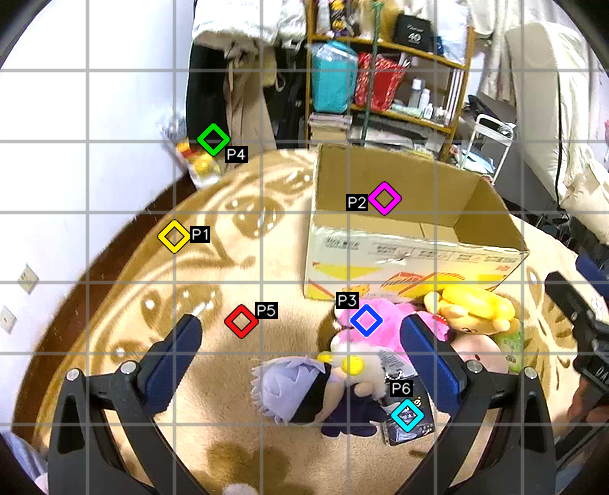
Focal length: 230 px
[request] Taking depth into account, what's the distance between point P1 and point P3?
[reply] 12.6 inches
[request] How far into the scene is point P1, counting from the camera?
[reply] 13.9 inches
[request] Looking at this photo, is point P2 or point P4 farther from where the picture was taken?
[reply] point P4
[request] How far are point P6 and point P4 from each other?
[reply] 42.1 inches
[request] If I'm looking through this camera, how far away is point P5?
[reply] 9.4 inches
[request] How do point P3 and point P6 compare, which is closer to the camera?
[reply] point P6
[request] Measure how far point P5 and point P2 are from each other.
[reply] 9.6 inches
